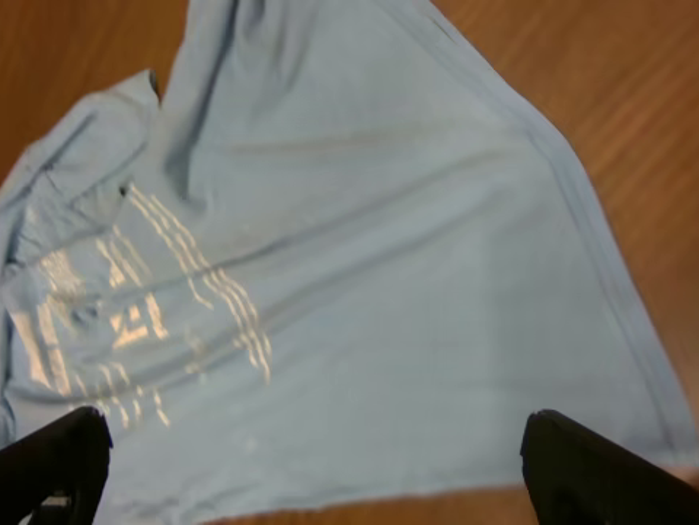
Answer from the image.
> Is pixel <589, 105> less than 60 cm out from the lens?
Yes.
> How far away does pixel <120, 218> sit from the point where this was shot? Answer in cm. Leave out the unit.
43.0
> In this image, is pixel <302, 229> over 30 cm away from the camera?
Yes.
> Quick sanity check: pixel <631, 379> more than 21 cm out from the camera?
Yes.
> Find out if pixel <437, 340> is farther than 50 cm from the camera
No.
